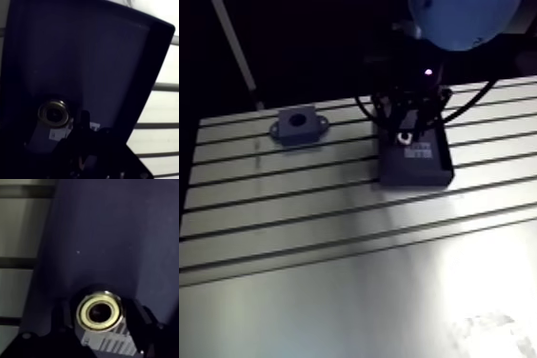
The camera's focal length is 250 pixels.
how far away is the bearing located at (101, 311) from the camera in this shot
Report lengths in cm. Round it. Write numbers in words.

eighteen centimetres

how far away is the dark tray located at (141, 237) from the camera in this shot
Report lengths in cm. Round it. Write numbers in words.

seventeen centimetres

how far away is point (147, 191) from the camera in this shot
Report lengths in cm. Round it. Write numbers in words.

sixteen centimetres

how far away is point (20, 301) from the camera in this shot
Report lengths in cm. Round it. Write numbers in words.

eighteen centimetres

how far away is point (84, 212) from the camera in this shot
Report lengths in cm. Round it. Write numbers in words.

sixteen centimetres

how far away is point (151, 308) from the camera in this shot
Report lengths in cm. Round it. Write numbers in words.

nineteen centimetres

